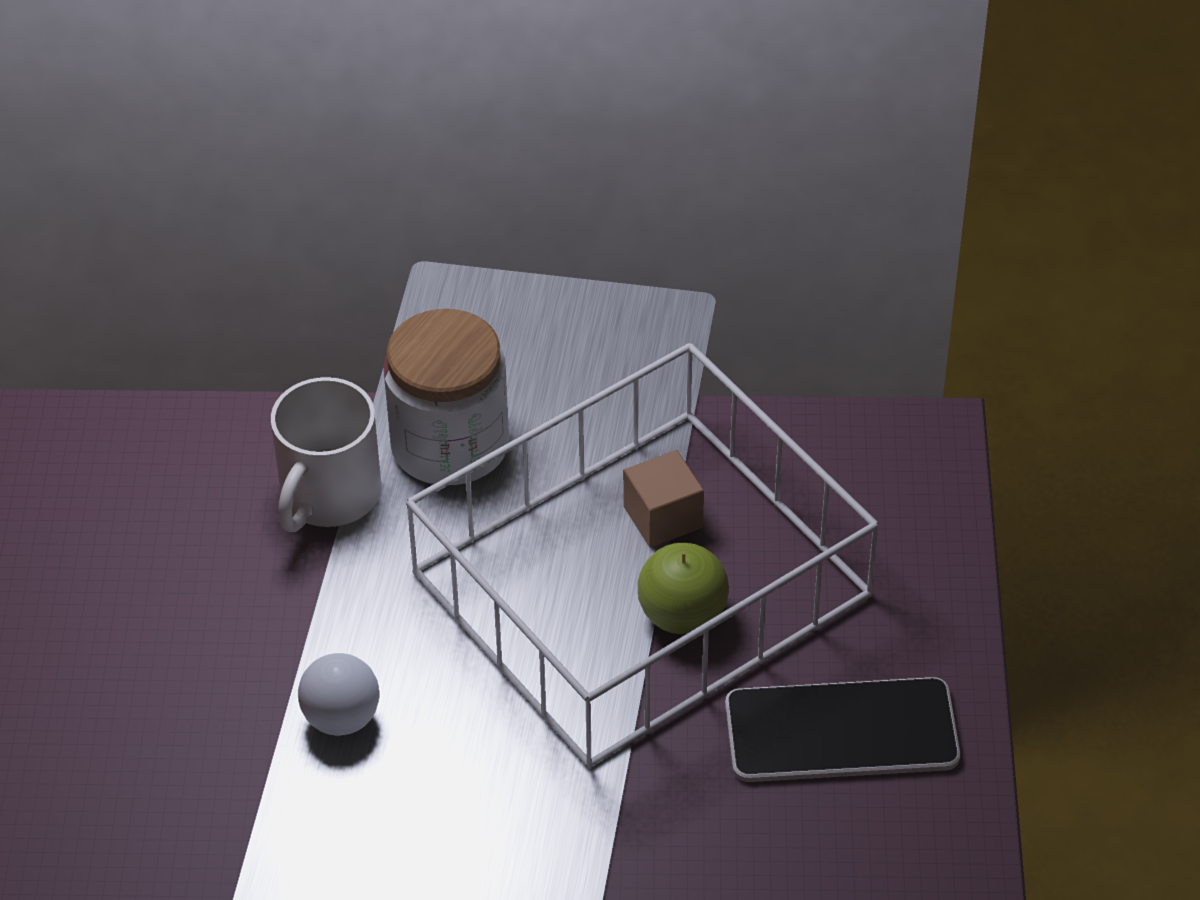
Guess how far the ball at pixel x=338, y=693 is from the lens. Tell me briefly. About 207 cm from the camera.
depth from camera for the cube at pixel x=663, y=498
Tell me briefly. Maybe 219 cm.
Checking: how far is the phone at pixel x=841, y=729 from my camera right now? Tell me briefly. Approximately 210 cm.
Pick the nearer of the jar at pixel x=445, y=394 and the point at x=990, y=26. Tell me briefly. The jar at pixel x=445, y=394, I think.
How far away from the viewer does the point at x=293, y=69 sit? Tell me briefly. Roughly 248 cm.
What's the camera depth reading for the point at x=655, y=554? Tell me briefly. Depth: 215 cm.
Compute the depth difference, the point at x=93, y=144 minus the point at x=514, y=683. Answer in a sentence. I'd say 41 cm.
From the camera, how far is the point at x=862, y=532? Answer in a sentence. That's 212 cm.
